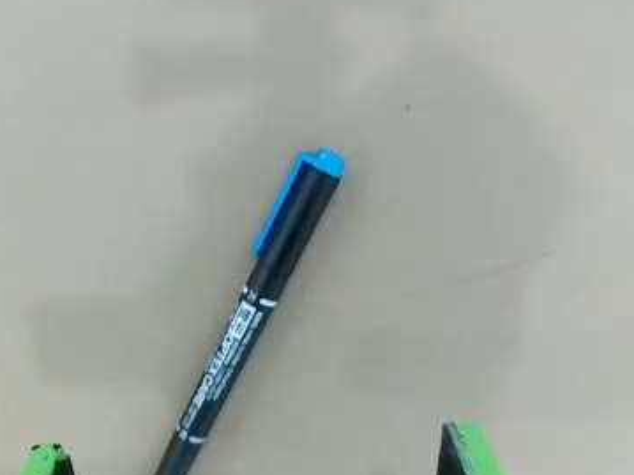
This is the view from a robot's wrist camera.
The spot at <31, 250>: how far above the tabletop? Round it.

roughly 0 cm

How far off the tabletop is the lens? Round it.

roughly 18 cm

